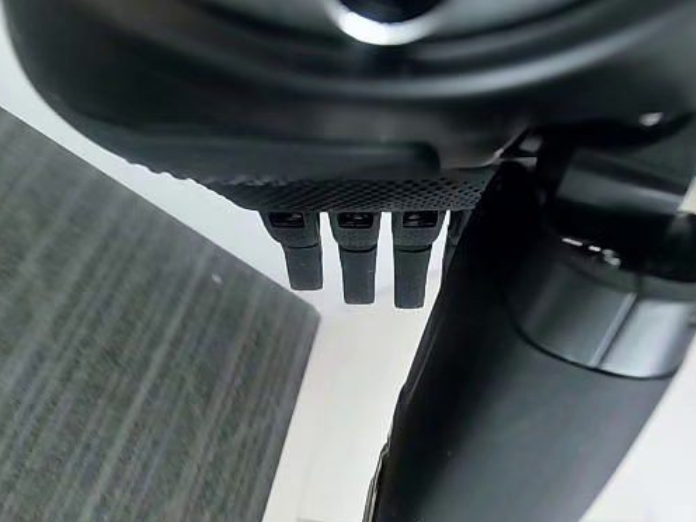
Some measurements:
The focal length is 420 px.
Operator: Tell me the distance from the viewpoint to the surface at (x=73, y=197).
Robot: Approximately 64.6 cm.
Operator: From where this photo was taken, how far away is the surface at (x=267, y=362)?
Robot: Around 78.2 cm.
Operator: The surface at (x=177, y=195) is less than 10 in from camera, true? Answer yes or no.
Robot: no
